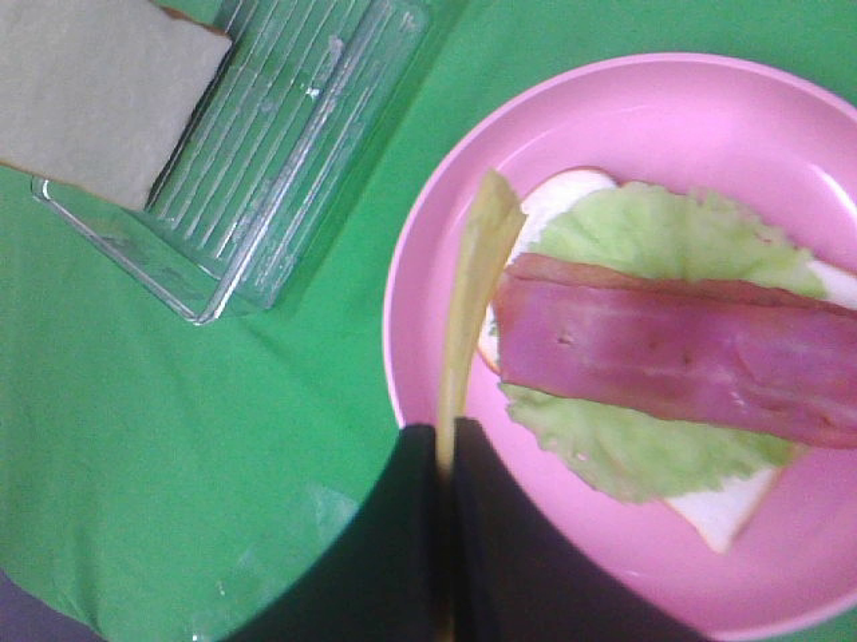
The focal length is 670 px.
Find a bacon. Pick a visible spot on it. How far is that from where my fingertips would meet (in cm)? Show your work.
Where the fingertips would meet: at (429, 470), depth ≈ 12.0 cm
Bacon: at (725, 353), depth ≈ 22.9 cm
Ahead = object depth - fingertip depth = 22.9 - 12.0 = 10.9 cm
Right of the fingertips ≈ 10.0 cm
Down from the fingertips ≈ -1.2 cm
Total distance = √(ahead² + right² + down²) = √(10.9² + 10.0² + (-1.2)²) = 14.8 cm
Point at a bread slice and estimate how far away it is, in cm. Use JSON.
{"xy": [105, 79], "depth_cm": 32.3}
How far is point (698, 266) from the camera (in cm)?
24.4
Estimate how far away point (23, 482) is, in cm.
39.6
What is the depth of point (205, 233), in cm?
36.4
